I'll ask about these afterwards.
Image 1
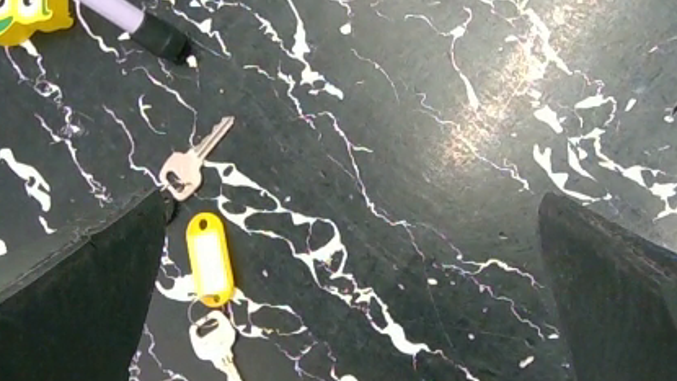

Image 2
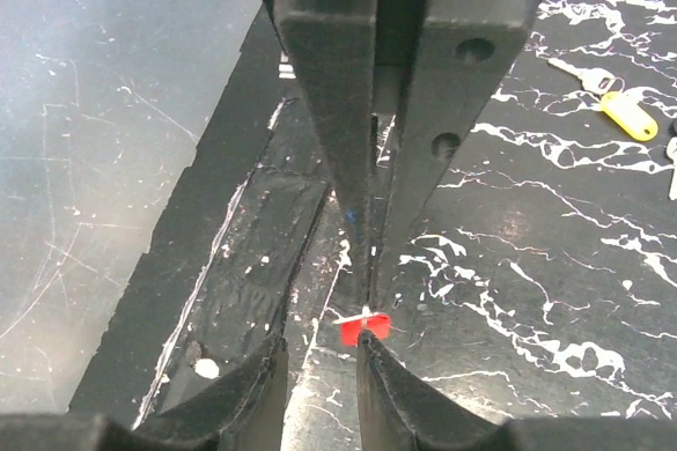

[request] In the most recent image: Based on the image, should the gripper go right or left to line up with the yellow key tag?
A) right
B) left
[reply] A) right
